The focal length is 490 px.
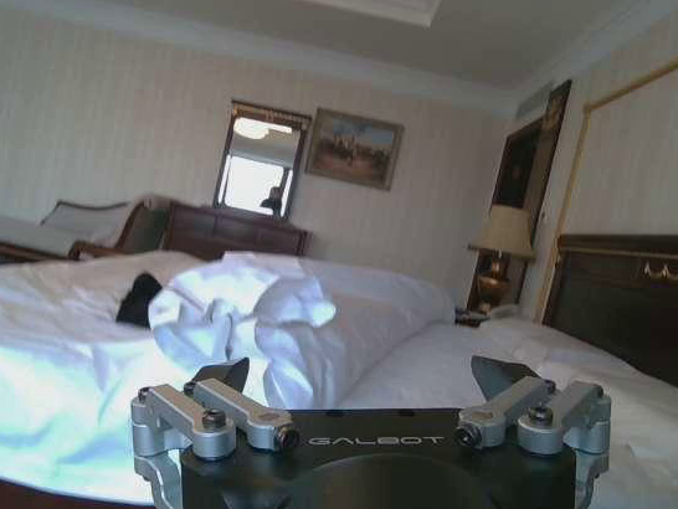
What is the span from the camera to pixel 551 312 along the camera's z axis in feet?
8.680

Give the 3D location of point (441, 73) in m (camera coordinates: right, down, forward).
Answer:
(0.892, -1.576, 4.270)

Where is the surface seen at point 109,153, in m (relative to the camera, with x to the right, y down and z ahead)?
(-2.071, -0.916, 4.395)

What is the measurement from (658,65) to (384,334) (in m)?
1.914

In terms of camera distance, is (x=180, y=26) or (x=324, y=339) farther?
(x=180, y=26)

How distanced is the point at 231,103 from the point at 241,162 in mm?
515

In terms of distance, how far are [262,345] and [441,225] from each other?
3721 mm

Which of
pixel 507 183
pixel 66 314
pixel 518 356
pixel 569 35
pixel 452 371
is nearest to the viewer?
pixel 66 314

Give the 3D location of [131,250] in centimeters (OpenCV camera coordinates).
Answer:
(-162.7, -3.4, 381.4)

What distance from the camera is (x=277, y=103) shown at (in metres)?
4.378

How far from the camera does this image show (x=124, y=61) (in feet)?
14.308

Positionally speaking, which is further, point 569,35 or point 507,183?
point 507,183

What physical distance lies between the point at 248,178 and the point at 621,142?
9.692 ft

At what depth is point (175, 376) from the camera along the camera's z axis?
0.869m

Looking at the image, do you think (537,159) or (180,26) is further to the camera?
(180,26)

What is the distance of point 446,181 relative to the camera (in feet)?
14.469

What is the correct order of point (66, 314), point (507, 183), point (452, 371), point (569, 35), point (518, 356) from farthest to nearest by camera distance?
point (507, 183), point (569, 35), point (518, 356), point (452, 371), point (66, 314)

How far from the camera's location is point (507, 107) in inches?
172.06

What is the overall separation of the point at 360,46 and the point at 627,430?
3635mm

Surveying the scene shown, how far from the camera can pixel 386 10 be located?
11.128 ft

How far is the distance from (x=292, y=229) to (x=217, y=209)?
62.8cm

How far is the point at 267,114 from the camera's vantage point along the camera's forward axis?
432.3 centimetres

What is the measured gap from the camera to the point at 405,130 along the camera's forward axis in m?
4.388
